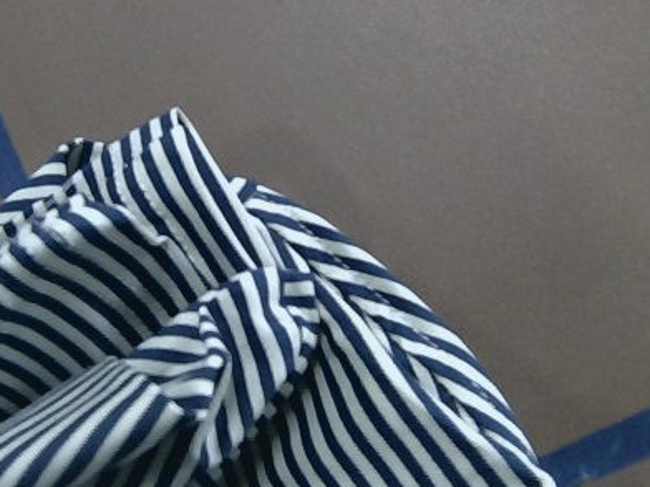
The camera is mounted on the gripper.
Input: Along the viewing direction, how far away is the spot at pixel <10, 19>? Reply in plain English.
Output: Around 22.1cm.
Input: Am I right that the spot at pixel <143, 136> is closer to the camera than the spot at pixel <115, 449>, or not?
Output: no
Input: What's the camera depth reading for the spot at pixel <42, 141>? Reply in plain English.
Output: Maybe 21.3cm.
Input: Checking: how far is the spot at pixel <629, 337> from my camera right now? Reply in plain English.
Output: That's 18.4cm.
